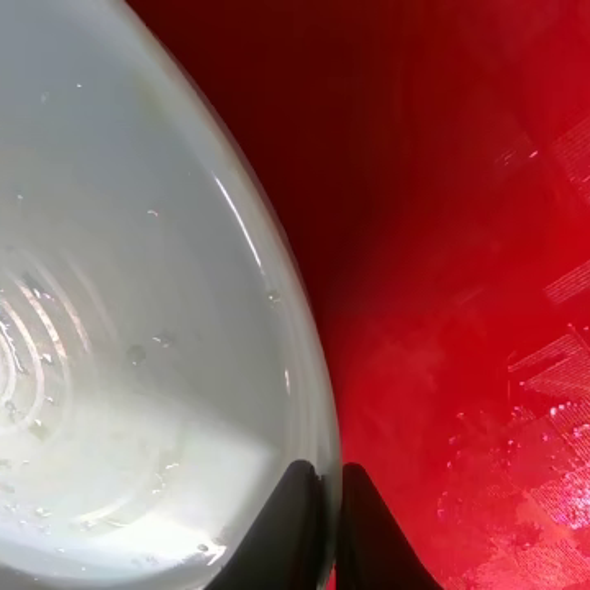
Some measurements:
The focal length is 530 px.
Distance from the fingertips to the white plate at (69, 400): 58 mm.
